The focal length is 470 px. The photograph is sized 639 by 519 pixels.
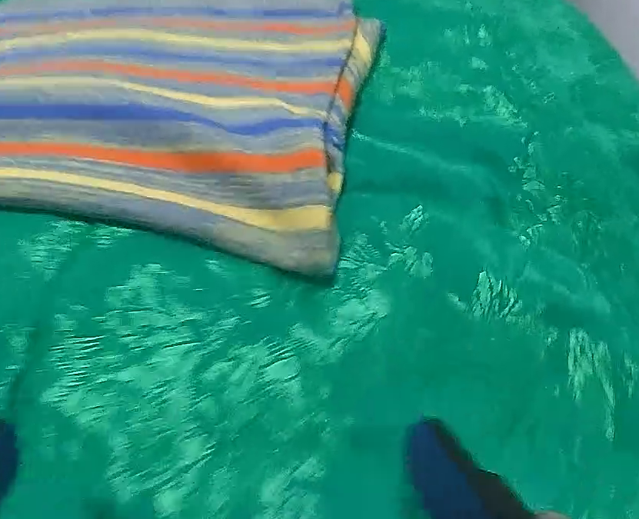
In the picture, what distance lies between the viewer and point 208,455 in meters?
0.145

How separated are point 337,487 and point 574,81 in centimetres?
31.4

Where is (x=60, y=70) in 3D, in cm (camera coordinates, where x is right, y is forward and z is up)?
(-15.7, 24.9, 12.4)

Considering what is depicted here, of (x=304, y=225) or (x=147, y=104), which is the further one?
(x=147, y=104)

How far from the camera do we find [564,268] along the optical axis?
20.4 centimetres

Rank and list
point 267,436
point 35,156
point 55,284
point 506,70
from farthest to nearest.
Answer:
point 506,70, point 35,156, point 55,284, point 267,436

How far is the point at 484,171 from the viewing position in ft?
0.787

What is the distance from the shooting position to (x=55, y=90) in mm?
230

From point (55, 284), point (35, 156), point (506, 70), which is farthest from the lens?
point (506, 70)

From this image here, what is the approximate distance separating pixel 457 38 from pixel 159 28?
219mm

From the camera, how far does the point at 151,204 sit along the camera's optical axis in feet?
0.654

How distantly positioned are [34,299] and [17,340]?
2.0 cm

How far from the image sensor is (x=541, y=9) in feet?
1.250

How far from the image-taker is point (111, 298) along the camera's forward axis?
0.175 meters

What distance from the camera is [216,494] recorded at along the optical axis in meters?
0.138

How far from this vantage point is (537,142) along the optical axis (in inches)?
9.96

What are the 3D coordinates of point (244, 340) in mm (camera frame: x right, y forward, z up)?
(-27, 172, -30)

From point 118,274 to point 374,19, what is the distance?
0.854ft

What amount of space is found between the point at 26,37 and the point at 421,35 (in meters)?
0.304

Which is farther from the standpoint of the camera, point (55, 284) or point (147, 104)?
point (147, 104)

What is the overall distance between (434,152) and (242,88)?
11.0cm

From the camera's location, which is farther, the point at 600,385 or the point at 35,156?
the point at 35,156

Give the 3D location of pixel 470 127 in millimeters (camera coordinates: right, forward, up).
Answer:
(91, 259, 76)
